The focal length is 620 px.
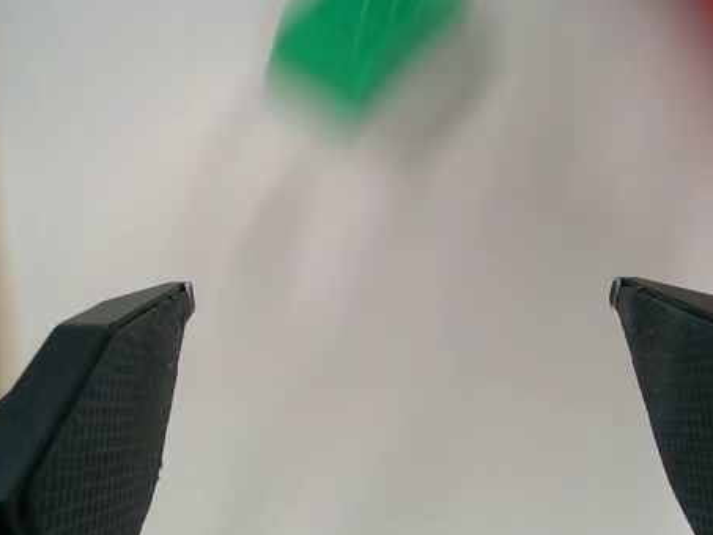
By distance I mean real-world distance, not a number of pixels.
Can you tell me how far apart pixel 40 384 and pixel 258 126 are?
0.441 feet

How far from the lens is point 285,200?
0.18 m

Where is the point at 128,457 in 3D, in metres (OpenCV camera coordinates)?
(-0.027, 0.023, 0.077)

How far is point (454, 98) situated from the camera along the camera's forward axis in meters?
0.19

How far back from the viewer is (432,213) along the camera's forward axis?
176 mm

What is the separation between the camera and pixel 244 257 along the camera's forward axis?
173 mm

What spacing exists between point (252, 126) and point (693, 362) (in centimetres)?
14.5

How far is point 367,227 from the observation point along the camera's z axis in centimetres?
17.6

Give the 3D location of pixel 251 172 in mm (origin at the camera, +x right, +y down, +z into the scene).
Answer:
(-31, -28, 184)

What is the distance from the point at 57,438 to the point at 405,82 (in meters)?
0.16

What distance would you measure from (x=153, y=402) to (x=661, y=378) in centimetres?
7.2

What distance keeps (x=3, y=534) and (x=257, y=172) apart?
0.14 m

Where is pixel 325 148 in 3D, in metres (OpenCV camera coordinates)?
(-0.009, -0.036, 0.186)

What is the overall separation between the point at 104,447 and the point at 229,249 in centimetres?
10.7

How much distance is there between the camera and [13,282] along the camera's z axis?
6.91 inches

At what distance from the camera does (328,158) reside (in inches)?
7.26

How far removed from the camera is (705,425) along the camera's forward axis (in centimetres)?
7.6

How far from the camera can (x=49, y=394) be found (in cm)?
6.6
